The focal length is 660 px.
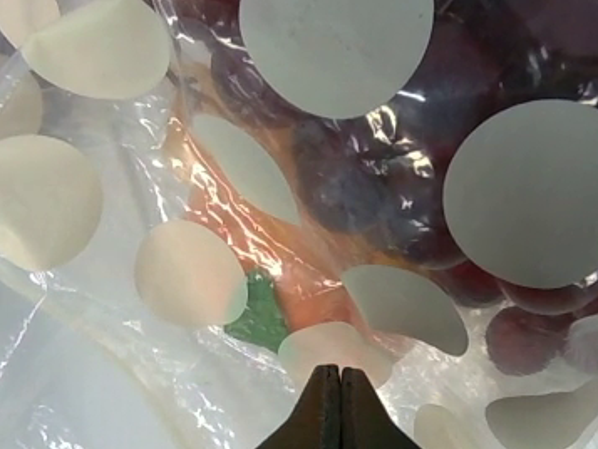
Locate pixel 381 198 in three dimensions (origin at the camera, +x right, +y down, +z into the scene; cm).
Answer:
(1.3, -0.4, 10.6)

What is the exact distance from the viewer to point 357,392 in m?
0.12

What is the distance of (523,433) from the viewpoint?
0.453 ft

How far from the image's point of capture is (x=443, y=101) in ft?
0.32

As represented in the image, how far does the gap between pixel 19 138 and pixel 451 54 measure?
0.09 metres

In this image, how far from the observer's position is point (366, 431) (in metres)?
0.10

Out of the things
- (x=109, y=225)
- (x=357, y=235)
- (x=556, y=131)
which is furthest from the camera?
(x=109, y=225)

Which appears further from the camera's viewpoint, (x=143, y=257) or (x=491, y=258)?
(x=143, y=257)

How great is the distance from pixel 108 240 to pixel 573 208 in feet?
0.32

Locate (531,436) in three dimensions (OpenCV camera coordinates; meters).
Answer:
(0.052, 0.047, 0.138)

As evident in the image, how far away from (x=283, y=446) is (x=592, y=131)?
0.06m

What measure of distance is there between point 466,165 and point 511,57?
0.054ft

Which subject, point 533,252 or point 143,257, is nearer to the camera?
point 533,252

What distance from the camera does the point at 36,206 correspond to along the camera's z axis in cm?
14.2

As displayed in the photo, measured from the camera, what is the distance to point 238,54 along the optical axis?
0.11 meters

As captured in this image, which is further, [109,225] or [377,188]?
[109,225]

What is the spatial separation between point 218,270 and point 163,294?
0.01 metres

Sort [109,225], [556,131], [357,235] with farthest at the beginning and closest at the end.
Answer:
1. [109,225]
2. [357,235]
3. [556,131]

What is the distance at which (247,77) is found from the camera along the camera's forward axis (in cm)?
10.9

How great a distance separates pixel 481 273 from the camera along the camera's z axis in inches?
4.25

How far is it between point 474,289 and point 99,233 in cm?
8.2

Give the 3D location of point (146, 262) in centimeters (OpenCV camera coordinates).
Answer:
(-3.4, 0.9, 15.0)

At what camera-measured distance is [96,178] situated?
0.14 meters
